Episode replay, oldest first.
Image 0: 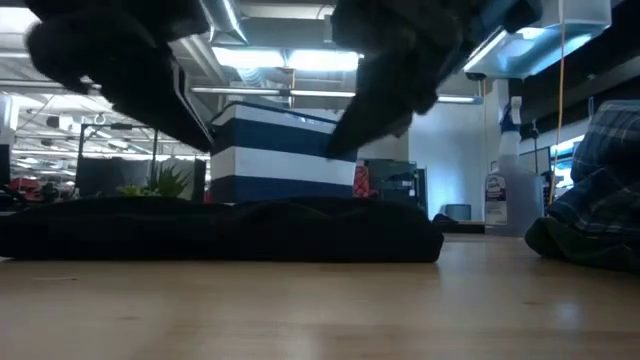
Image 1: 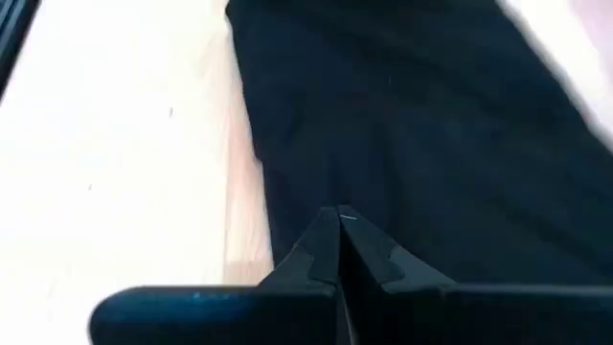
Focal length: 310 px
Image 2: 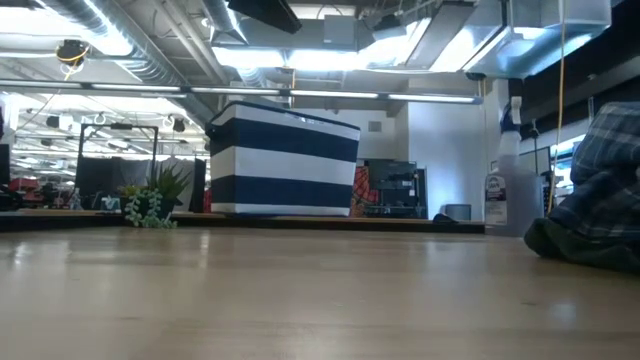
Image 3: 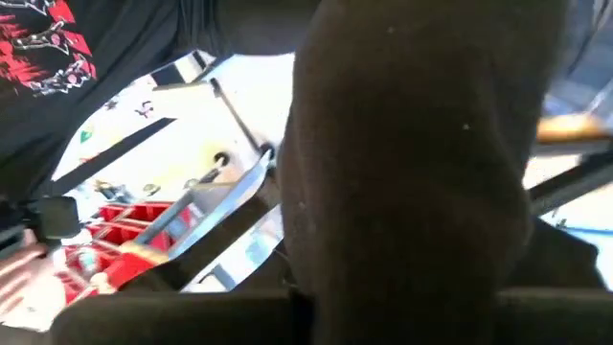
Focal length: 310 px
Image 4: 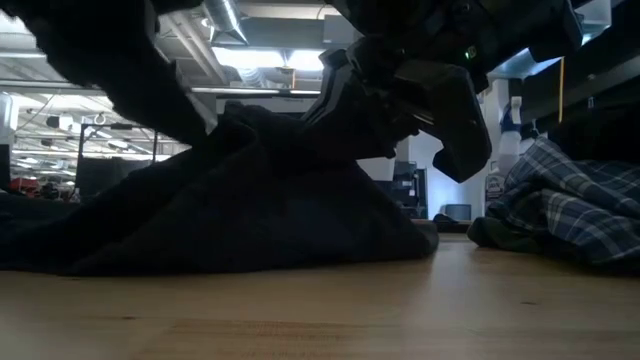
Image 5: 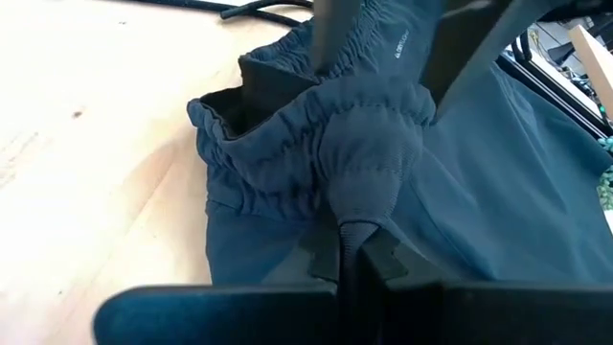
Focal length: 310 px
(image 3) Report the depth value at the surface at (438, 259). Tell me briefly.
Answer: Somewhere near 2.4 inches.
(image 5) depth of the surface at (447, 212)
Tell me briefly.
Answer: About 8.6 inches.
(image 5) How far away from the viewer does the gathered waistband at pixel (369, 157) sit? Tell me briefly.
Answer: 4.0 inches.
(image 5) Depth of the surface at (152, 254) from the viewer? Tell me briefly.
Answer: Close to 5.4 inches.
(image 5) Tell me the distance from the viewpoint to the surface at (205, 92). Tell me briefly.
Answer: Looks like 7.4 inches.
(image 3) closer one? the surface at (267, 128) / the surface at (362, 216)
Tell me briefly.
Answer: I'd say the surface at (362, 216).
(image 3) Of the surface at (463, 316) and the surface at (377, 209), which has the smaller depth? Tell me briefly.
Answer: That would be the surface at (463, 316).
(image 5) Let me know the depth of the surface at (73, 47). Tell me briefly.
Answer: 6.4 inches from the camera.
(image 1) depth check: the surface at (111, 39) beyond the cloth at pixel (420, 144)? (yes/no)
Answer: yes
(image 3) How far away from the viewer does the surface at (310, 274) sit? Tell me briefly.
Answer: It's 2.4 inches away.
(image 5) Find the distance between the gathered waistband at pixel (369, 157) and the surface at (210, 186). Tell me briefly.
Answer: Roughly 3.1 inches.
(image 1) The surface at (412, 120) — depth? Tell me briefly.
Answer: It's 8.2 inches away.
